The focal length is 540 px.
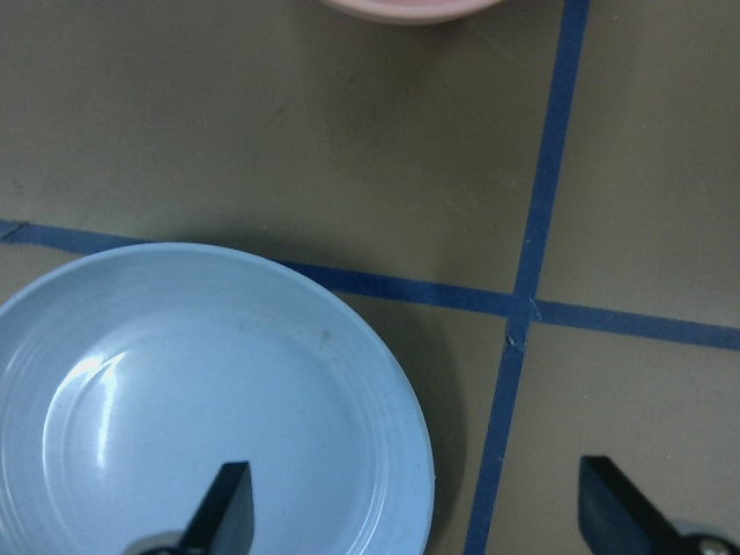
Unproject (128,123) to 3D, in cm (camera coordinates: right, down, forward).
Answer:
(-9.9, -6.3, 21.8)

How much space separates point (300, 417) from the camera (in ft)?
0.763

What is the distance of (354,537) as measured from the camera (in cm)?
23.9

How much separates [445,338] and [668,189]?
11.3 cm

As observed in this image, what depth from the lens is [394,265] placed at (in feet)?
0.749

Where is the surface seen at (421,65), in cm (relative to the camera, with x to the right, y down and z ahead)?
(2.0, -8.6, 21.8)

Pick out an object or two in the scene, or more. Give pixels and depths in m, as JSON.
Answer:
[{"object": "light blue plate", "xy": [198, 406], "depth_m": 0.231}]

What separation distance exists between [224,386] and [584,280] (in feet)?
0.527

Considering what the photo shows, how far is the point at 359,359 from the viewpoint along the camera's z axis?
221 millimetres

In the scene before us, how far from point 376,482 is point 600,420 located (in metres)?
0.103

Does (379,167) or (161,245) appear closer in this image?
(161,245)

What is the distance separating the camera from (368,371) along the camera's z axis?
0.727 ft

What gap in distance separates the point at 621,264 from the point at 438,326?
83mm

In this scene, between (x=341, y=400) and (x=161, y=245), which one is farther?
(x=341, y=400)

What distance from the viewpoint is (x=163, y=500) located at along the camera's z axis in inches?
9.27

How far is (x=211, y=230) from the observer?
0.739 feet

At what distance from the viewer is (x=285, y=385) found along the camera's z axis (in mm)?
230
